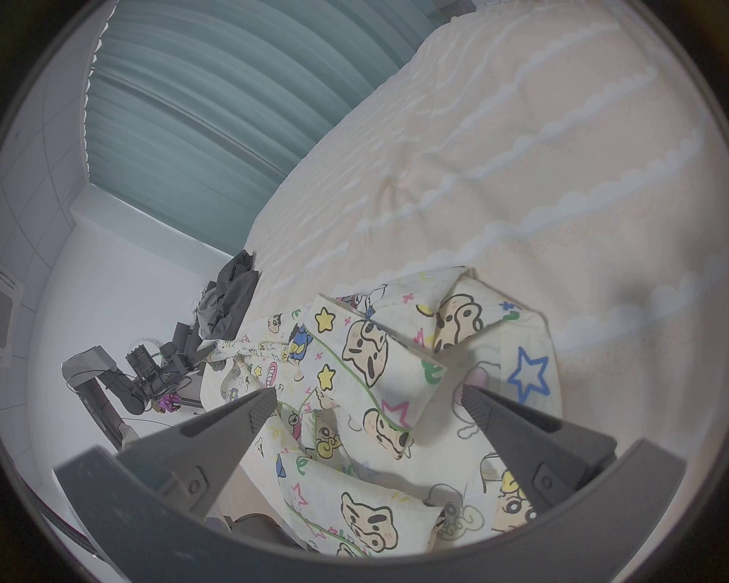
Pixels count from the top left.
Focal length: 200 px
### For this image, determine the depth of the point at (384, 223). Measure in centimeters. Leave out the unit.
21.5

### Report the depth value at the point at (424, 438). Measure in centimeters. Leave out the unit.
11.1

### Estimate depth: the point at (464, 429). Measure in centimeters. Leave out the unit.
9.7

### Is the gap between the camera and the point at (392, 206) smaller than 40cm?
yes

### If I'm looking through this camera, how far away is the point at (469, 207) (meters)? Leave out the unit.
0.143

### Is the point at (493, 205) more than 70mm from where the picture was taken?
yes

